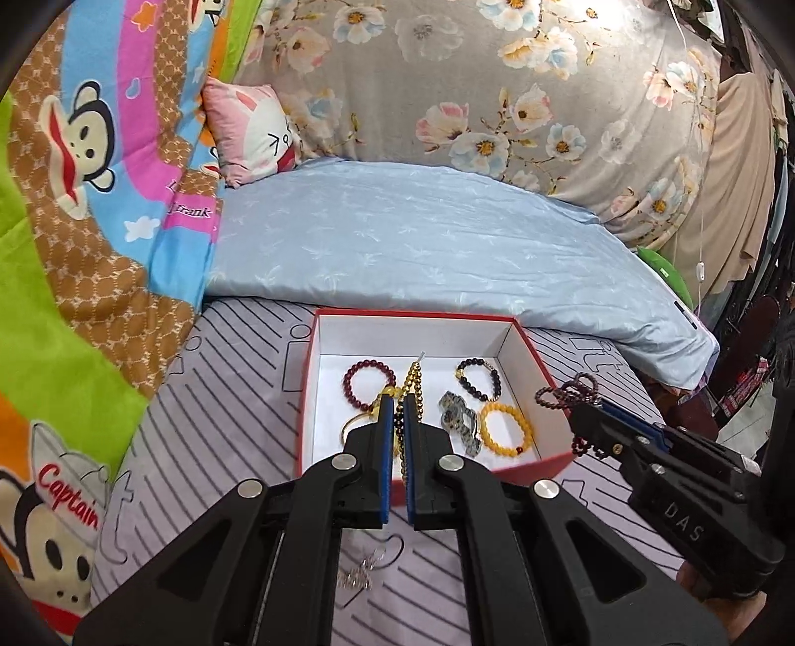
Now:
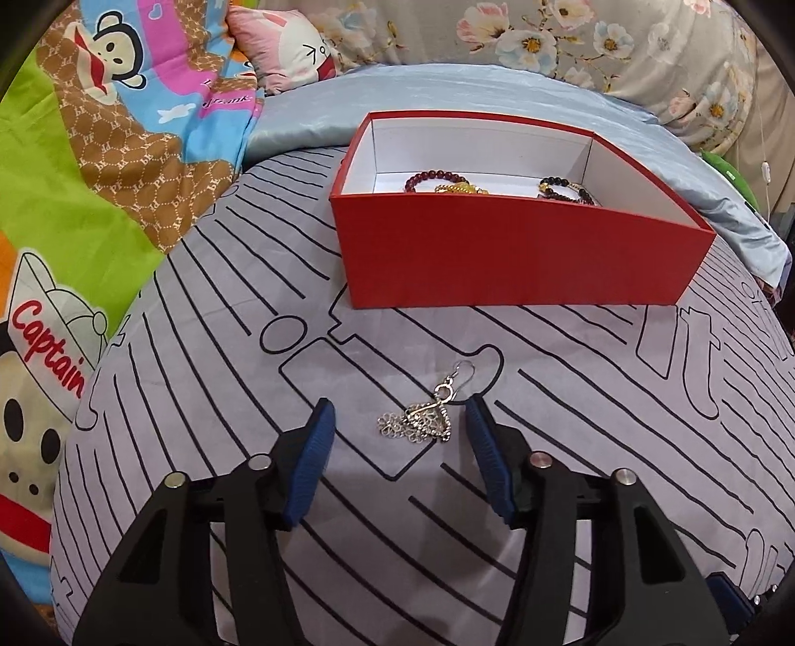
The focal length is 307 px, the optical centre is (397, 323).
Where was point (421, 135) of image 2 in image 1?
[360, 330]
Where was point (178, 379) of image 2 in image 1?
hidden
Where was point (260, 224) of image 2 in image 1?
[228, 407]
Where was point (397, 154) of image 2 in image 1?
[339, 342]
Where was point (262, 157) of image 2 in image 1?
[218, 296]
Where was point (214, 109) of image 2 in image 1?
[177, 223]
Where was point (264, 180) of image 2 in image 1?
[224, 339]
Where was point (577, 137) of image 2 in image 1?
[498, 324]
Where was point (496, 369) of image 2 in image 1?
[399, 550]
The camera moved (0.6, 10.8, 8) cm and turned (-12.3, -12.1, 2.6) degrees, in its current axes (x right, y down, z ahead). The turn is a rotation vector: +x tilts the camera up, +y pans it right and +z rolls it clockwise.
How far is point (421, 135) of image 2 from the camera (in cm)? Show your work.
Match in image 1: (360, 330)
Lens distortion: too large to triangulate
Depth by eye ≈ 24.0 cm
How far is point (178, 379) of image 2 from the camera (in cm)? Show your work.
Match in image 1: hidden, so can't triangulate
Depth by eye ≈ 13.3 cm
